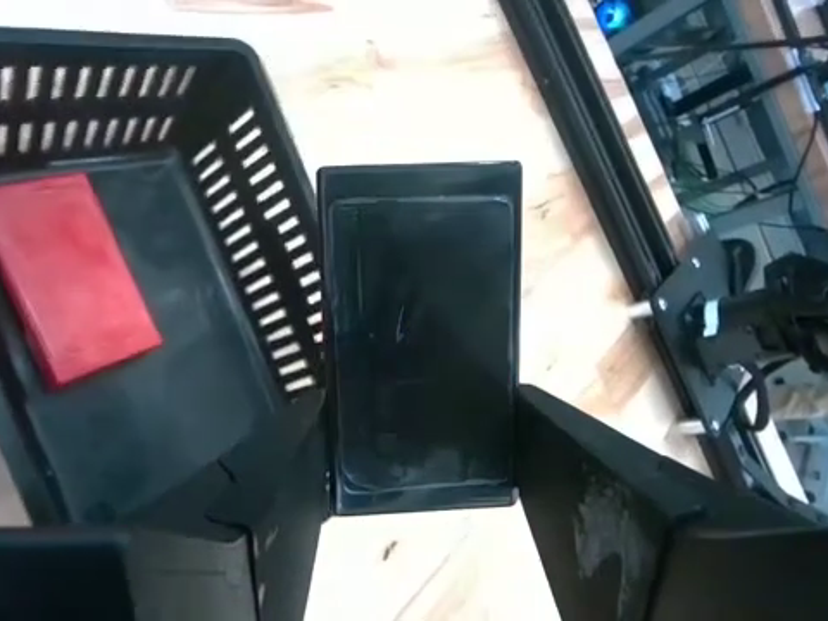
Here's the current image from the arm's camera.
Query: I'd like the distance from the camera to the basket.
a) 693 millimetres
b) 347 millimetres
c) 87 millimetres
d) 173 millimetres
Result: d
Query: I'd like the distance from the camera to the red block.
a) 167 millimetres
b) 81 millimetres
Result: a
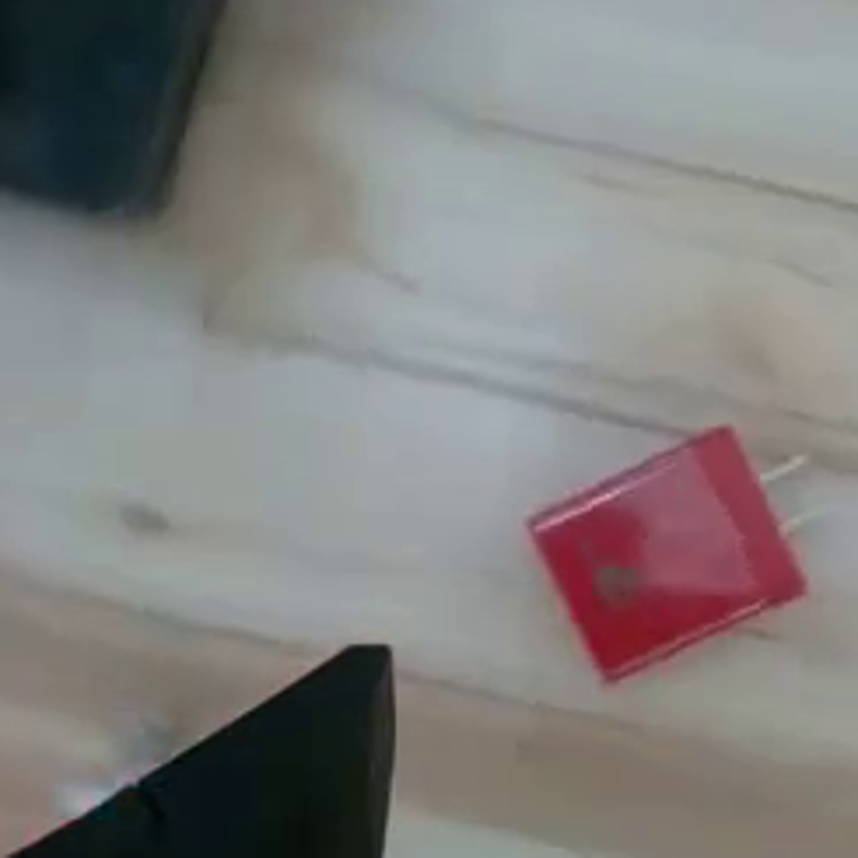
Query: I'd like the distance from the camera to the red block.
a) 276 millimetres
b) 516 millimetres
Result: a
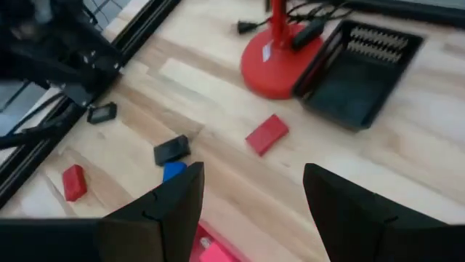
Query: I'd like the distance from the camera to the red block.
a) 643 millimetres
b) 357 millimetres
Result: b
